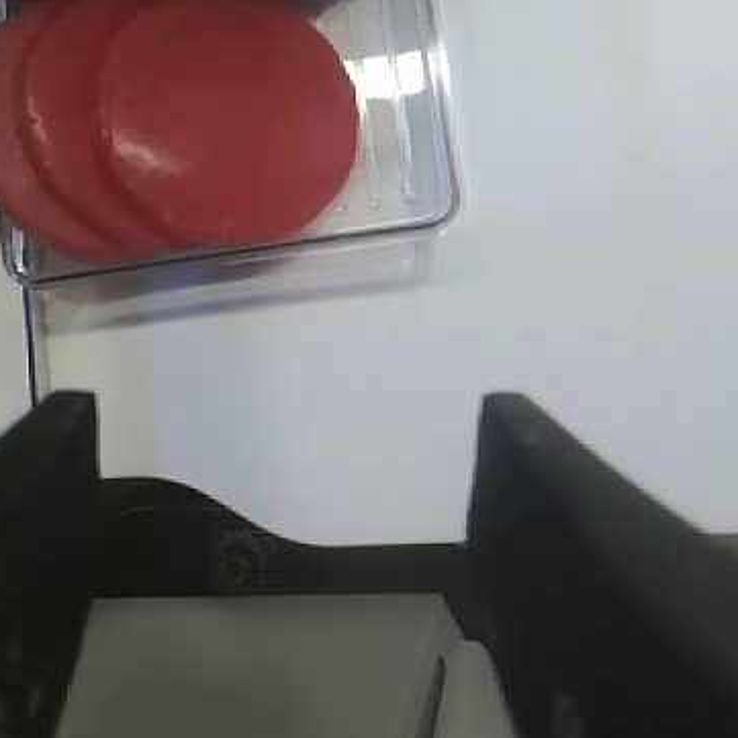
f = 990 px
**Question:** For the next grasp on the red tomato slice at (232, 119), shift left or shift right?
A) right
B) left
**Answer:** B

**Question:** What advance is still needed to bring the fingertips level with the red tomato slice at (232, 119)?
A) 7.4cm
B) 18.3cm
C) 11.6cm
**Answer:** B

